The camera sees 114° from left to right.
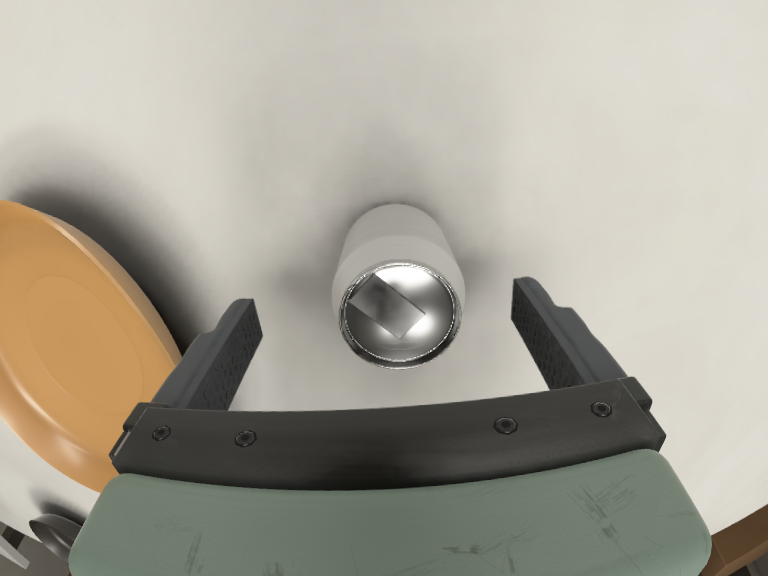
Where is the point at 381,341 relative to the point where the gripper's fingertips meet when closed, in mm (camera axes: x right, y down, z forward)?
(-1, 11, -22)

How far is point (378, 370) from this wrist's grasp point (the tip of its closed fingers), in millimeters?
87

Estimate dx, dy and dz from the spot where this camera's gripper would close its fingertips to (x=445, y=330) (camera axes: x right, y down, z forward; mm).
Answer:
(23, 7, -24)

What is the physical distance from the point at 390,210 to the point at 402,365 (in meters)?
0.07

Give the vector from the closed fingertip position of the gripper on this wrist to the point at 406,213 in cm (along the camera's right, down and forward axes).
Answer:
(1.0, -4.1, 0.3)

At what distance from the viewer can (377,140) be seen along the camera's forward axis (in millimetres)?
181

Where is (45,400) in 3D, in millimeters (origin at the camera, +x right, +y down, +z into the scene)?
(-309, 103, 247)

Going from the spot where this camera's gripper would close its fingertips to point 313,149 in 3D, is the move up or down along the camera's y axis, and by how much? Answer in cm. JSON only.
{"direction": "up", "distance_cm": 7.8}

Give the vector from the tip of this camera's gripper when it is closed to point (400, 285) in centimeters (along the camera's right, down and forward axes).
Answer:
(0.6, -1.0, -3.2)

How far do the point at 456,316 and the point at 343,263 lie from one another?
0.04m

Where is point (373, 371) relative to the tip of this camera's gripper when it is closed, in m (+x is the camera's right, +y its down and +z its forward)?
(-0.006, 0.044, 0.076)

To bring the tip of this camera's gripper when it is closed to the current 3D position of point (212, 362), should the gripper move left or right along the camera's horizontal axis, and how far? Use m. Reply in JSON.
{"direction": "left", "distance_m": 0.057}

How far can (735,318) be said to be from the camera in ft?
0.74

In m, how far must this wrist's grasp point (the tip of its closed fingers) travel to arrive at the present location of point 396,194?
0.06

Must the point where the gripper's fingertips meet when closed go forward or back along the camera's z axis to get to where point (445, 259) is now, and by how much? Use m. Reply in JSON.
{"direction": "back", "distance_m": 0.027}

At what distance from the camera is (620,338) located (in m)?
0.23

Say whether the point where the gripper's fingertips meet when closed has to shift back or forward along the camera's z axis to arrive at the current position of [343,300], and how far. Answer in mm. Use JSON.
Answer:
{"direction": "back", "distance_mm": 33}

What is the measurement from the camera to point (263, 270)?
0.21 metres

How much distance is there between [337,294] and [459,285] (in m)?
0.04

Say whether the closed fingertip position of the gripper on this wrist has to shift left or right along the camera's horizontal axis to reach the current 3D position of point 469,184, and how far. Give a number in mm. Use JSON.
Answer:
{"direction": "right", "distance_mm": 44}
